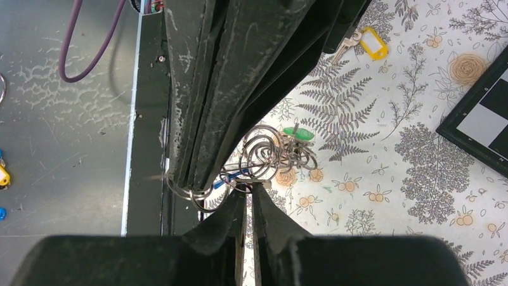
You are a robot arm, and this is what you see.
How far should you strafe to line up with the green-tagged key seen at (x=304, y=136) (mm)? 73 millimetres right
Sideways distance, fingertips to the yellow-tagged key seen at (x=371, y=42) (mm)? 158 millimetres right
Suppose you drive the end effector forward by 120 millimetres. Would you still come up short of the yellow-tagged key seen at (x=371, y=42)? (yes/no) yes
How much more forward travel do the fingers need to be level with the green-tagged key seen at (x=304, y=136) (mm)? 173 millimetres
